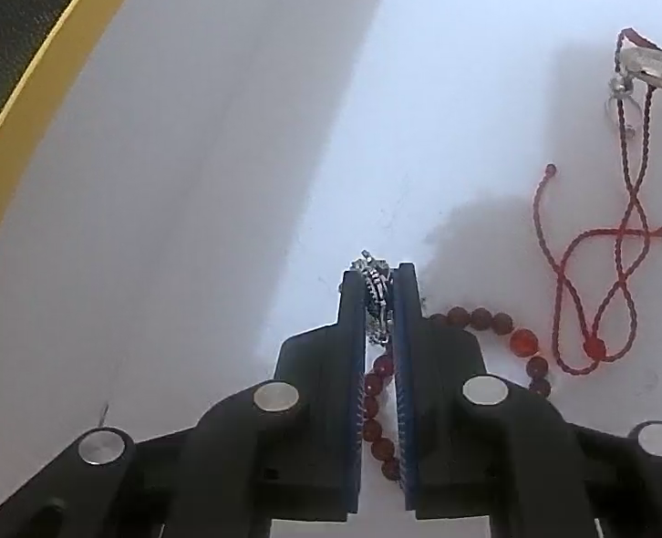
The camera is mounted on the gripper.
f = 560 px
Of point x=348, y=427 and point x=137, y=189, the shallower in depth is point x=348, y=427.
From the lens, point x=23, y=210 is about 11.3 cm away.
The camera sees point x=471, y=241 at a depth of 19.8 cm.
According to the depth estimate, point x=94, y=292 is 15.8 cm from the camera.
